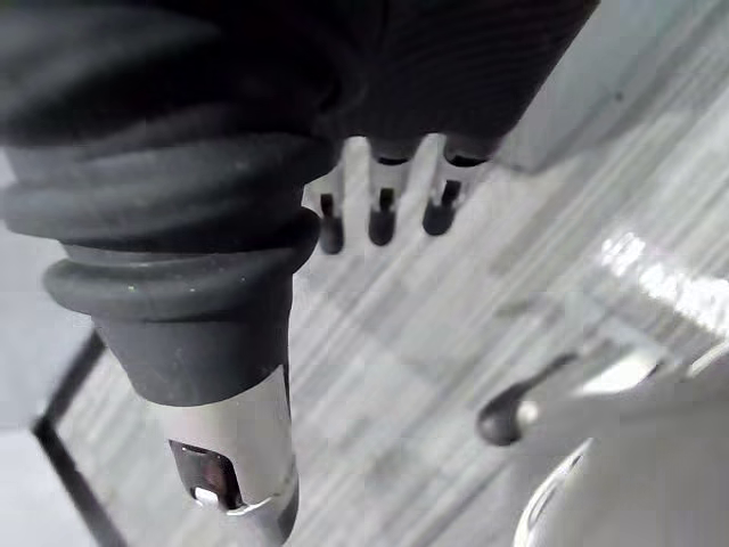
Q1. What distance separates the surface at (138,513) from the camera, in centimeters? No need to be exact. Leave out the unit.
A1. 81

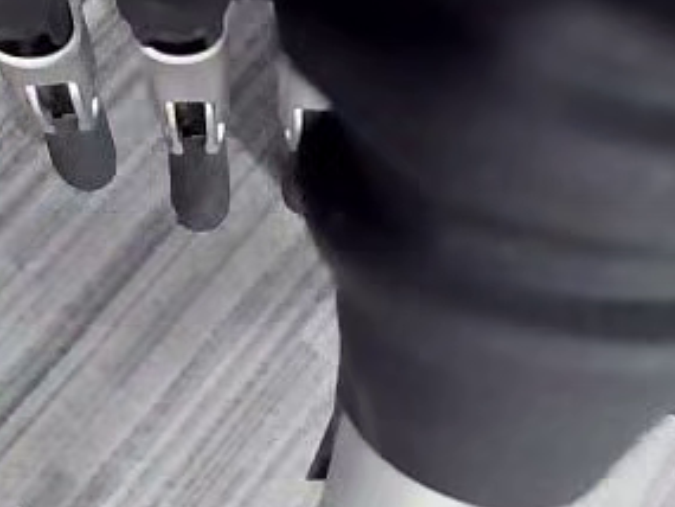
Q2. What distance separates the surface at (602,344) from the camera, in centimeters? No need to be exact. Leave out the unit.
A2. 9

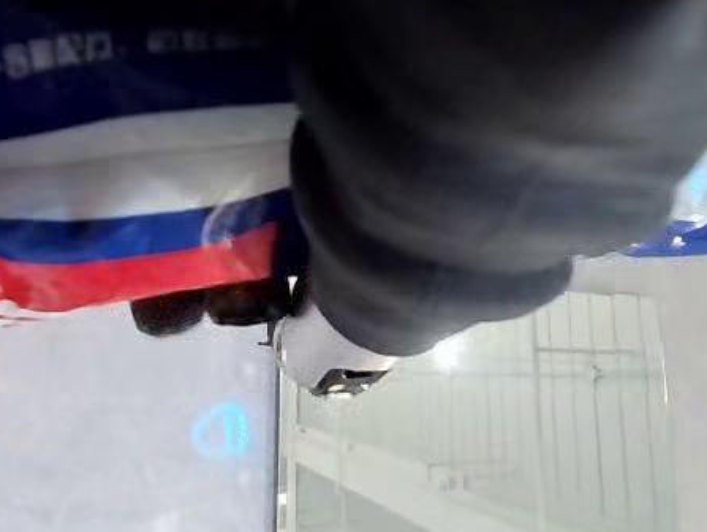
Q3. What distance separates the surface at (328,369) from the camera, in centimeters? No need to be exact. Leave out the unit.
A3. 11

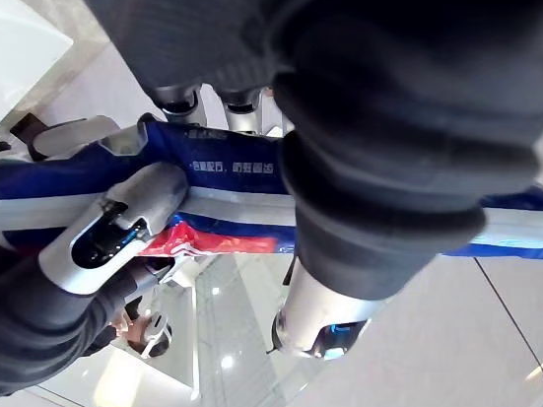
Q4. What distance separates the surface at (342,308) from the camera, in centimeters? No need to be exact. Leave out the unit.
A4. 11

